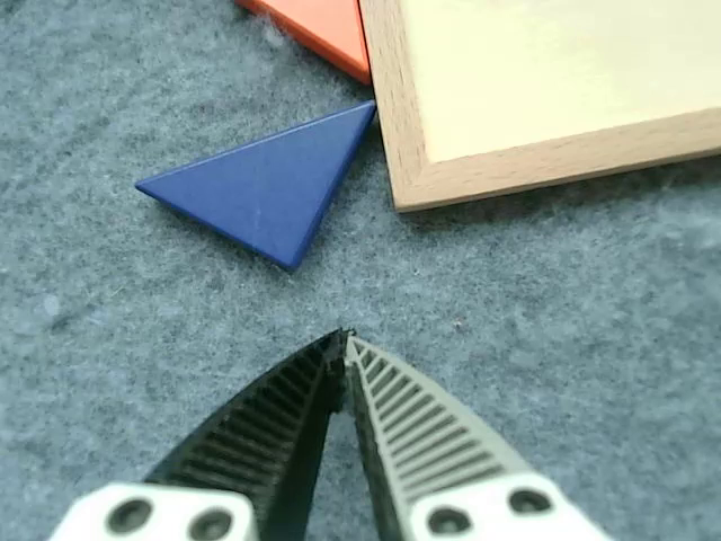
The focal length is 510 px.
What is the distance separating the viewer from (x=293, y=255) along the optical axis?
12.7 cm

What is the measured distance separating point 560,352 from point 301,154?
0.269ft

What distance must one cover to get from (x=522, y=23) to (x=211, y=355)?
0.12 m

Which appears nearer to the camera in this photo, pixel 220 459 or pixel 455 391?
pixel 220 459

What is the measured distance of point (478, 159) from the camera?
124 mm

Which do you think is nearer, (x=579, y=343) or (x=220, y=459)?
(x=220, y=459)

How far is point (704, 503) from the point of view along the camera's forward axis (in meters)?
0.12

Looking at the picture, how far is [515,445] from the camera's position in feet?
0.42

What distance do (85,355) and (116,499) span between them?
7.9 cm

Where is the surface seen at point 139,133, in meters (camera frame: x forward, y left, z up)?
(0.143, 0.062, 0.038)

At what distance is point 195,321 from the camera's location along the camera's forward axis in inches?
5.44

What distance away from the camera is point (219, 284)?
0.14m

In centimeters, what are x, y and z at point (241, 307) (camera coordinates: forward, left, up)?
(13.7, 3.2, -1.0)

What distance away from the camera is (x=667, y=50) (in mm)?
128

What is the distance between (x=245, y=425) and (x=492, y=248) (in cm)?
7.5

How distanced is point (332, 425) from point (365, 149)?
0.241ft

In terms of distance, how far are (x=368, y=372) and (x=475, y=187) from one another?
5.1 centimetres

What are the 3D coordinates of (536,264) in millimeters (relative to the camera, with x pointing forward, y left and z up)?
(130, -45, 2)

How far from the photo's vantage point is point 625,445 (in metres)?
0.13

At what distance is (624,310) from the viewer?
0.13 metres
